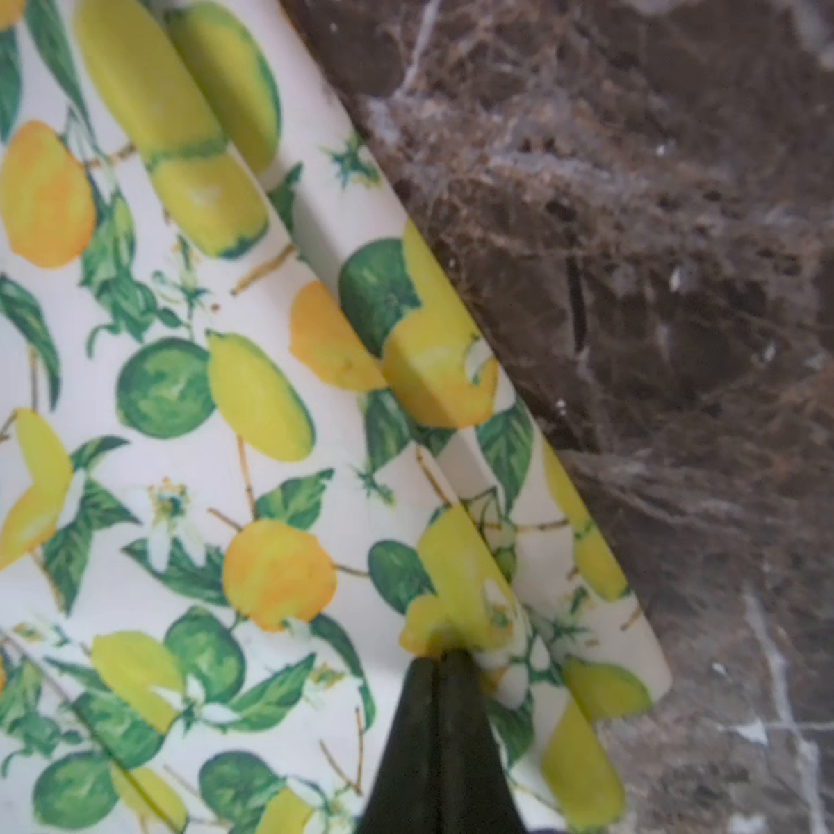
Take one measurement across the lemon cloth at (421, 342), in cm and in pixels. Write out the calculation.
Physical span ≈ 1.9 cm
Opposite edges: (382, 367), (468, 314)
Span in pixels = √((468 - 382)² + (367 - 314)²) = 101 px
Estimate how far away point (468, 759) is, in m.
0.067
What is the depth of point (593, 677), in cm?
9.7
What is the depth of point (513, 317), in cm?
9.0
